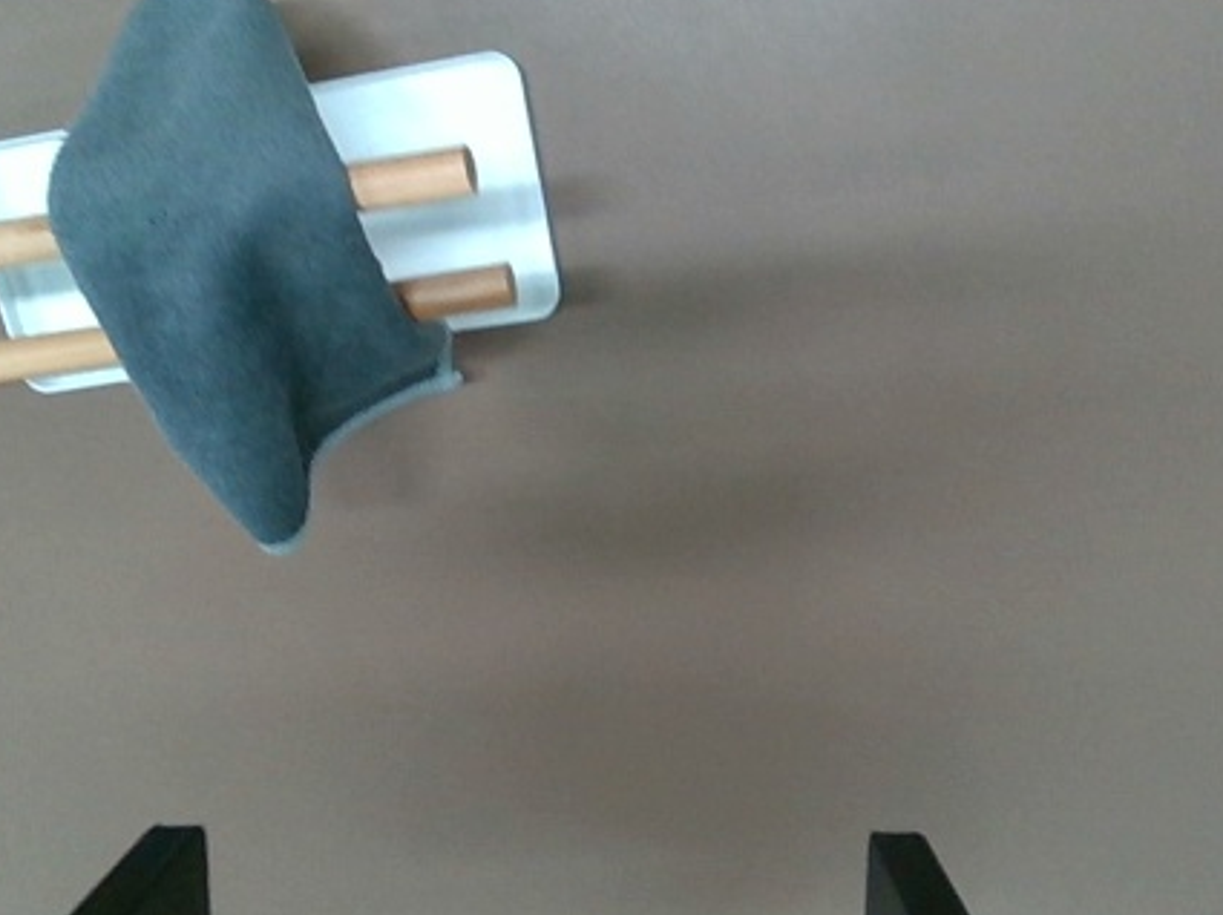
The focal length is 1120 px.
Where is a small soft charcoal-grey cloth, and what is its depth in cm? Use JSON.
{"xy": [223, 266], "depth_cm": 32.2}
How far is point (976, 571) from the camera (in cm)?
48.7
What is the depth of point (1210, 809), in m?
0.514
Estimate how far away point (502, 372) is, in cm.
47.5
